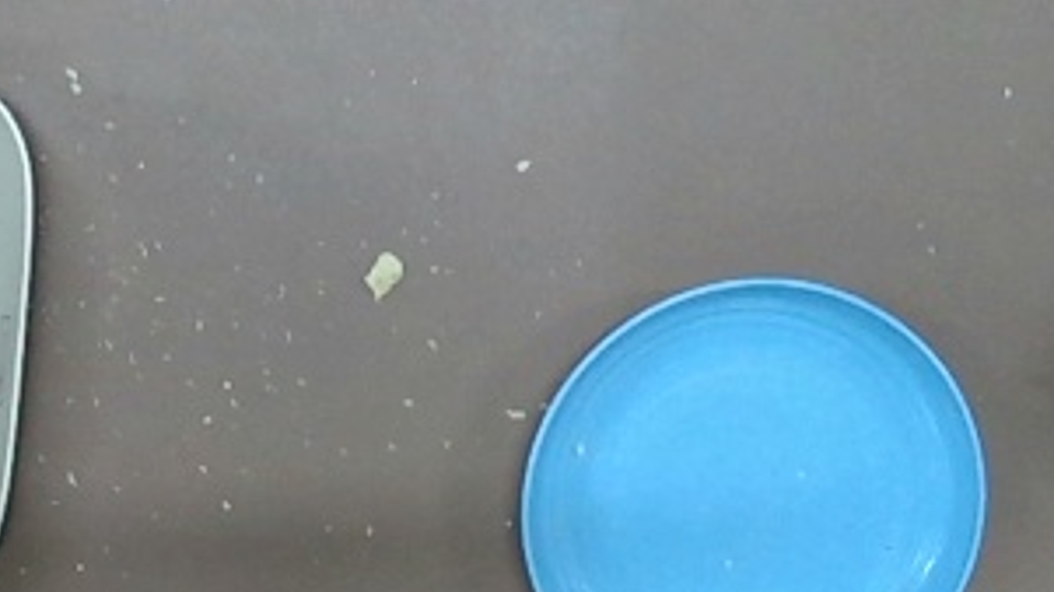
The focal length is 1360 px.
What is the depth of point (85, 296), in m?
0.597
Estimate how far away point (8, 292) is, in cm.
55.7
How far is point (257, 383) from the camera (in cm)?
60.2
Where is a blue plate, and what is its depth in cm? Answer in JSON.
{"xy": [754, 474], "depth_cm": 59.8}
